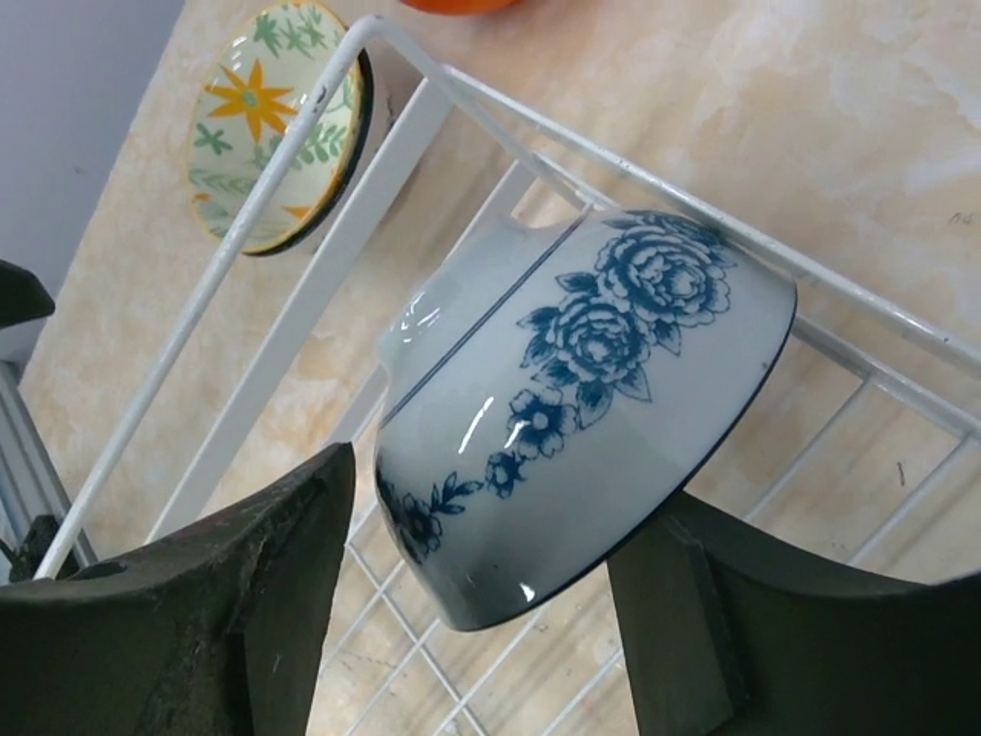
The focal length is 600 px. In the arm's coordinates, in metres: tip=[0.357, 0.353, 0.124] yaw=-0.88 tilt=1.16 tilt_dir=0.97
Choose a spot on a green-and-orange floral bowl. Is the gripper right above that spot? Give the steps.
Green-and-orange floral bowl: pixel (256, 85)
Where the gripper would land: (475, 454)
Error right in the picture: about -0.170 m
Error up in the picture: about 0.203 m
Picture right, in the arm's axes = (cos(yaw), sin(yaw)) = (cos(-0.88), sin(-0.88)) = (0.637, -0.771)
Picture up, in the arm's axes = (-sin(yaw), cos(yaw)) = (0.771, 0.637)
Move = error right * picture right + error up * picture up = -0.170 * (0.637, -0.771) + 0.203 * (0.771, 0.637) = (0.048, 0.260) m
New position = tip + move = (0.357, 0.353) + (0.048, 0.260) = (0.405, 0.613) m
Distance to move = sqrt(0.048^2 + 0.260^2) = 0.264 m
Lined up (within 0.02 m)? 0.264 >= 0.02, so no
